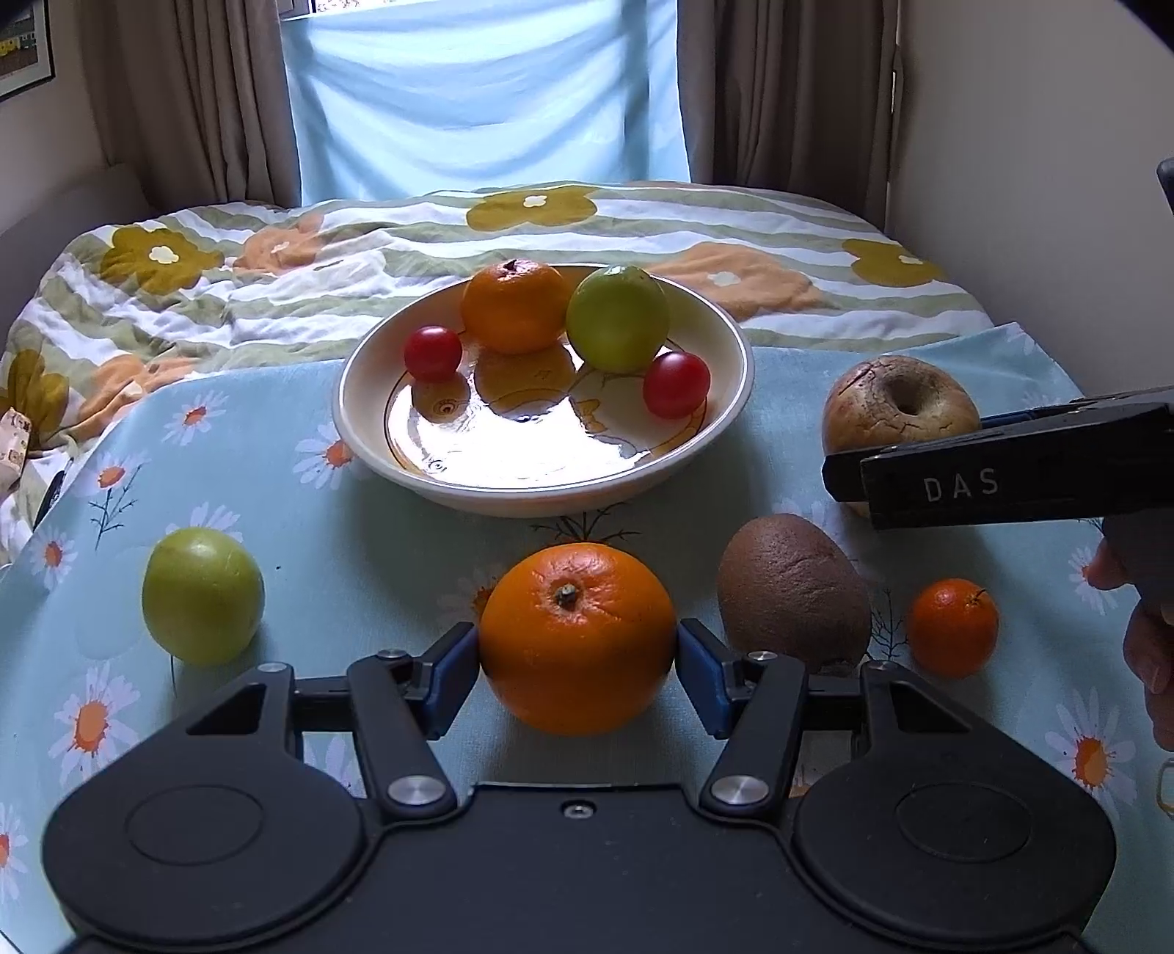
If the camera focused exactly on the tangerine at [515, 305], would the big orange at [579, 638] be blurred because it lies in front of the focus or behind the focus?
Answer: In front of the focus
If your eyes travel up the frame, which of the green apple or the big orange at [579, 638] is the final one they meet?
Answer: The green apple
